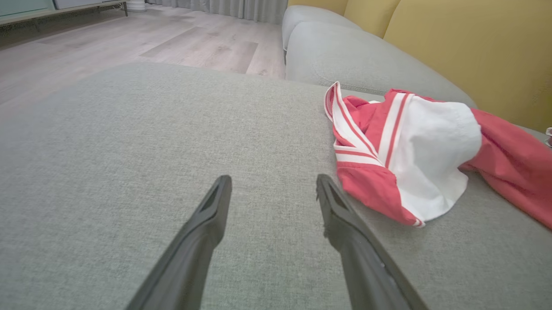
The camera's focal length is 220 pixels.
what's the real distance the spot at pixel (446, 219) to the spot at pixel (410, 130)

Just about 9.1 centimeters.

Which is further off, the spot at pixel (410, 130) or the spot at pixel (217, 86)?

The farther one is the spot at pixel (217, 86).

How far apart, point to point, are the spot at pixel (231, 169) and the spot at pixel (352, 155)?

My estimate is 11.6 centimeters.

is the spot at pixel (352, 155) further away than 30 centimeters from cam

Nope

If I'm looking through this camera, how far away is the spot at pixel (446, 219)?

That's 19.9 centimeters.

